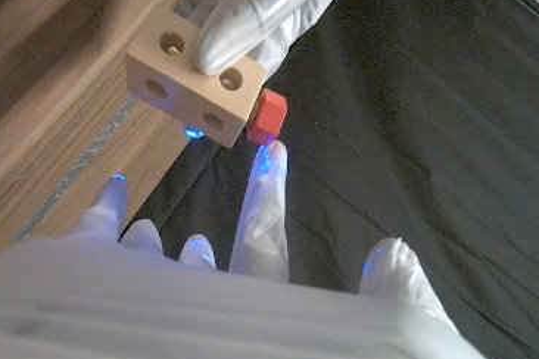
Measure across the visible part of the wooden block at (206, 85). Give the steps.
Real size: about 5.8 cm
Edge pixels: (131, 40), (251, 112)
Size in pixels = sqrt((251 - 131)^2 + (112 - 40)^2) = 140 px
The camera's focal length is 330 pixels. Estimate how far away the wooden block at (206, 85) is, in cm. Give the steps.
Depth = focal length * real size / size in pixels = 330 * 5.8 / 140 = 13.7 cm
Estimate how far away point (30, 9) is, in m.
0.197
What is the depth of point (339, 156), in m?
0.675
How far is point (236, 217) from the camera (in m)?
0.616
